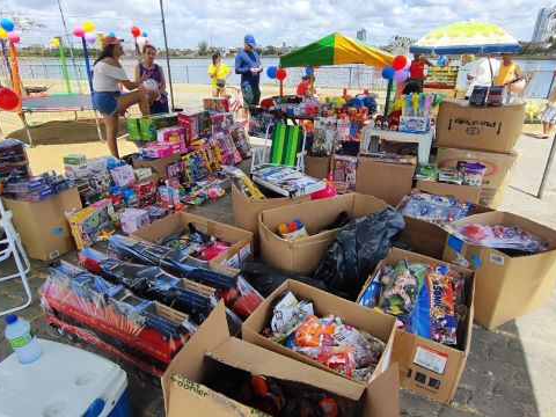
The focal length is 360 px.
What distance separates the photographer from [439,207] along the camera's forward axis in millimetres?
3115

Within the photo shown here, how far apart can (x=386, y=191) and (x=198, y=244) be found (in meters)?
2.12

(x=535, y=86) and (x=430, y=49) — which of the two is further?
(x=535, y=86)

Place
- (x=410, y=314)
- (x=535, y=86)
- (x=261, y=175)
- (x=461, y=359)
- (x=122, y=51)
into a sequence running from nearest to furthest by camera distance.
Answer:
(x=461, y=359), (x=410, y=314), (x=261, y=175), (x=122, y=51), (x=535, y=86)

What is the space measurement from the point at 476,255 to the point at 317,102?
13.0ft

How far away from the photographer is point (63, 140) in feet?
22.2

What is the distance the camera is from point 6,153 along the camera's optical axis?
305cm

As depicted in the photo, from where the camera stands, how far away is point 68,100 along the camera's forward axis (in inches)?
341

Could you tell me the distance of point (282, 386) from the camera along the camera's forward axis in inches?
58.6

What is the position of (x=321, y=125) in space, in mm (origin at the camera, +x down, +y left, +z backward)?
(-1084, -570, -4662)

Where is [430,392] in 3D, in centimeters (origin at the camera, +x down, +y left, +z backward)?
(95, -79, -184)

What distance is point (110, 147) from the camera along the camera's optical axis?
4.65m

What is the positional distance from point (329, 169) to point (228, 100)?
2324 mm

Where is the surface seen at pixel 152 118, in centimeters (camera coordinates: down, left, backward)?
(-114, 159, -453)

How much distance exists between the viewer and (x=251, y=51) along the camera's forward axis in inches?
264

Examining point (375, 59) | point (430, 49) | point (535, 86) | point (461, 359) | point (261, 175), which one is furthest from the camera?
point (535, 86)

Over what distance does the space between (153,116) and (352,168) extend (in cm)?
265

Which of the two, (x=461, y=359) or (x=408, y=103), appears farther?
(x=408, y=103)

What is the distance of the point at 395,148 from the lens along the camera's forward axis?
4621mm

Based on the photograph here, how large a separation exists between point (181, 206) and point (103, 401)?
8.86ft

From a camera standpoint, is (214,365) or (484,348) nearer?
(214,365)

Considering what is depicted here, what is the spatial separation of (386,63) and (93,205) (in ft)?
16.1

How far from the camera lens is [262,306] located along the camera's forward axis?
6.28 feet
